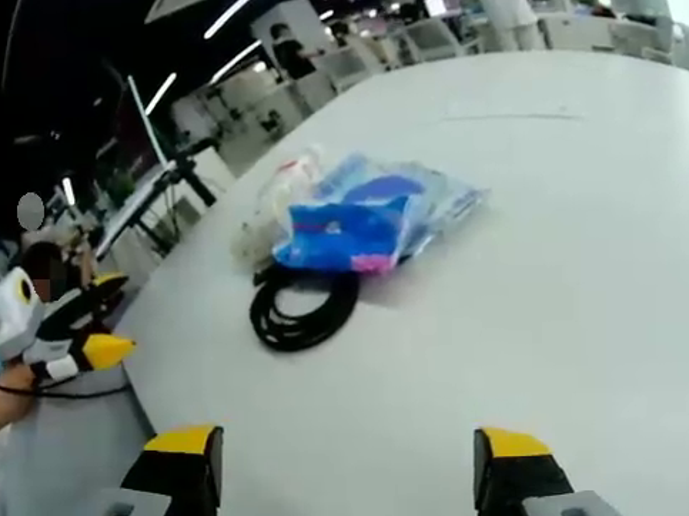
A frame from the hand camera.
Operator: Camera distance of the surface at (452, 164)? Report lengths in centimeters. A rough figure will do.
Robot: 33 cm
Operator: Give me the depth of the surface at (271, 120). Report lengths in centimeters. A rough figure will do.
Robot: 417 cm
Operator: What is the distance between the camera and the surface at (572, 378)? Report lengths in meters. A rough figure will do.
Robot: 0.12 m
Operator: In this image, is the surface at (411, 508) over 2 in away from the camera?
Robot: yes
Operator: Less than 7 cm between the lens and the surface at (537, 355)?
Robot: no
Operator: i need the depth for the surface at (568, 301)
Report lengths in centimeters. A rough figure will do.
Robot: 16 cm
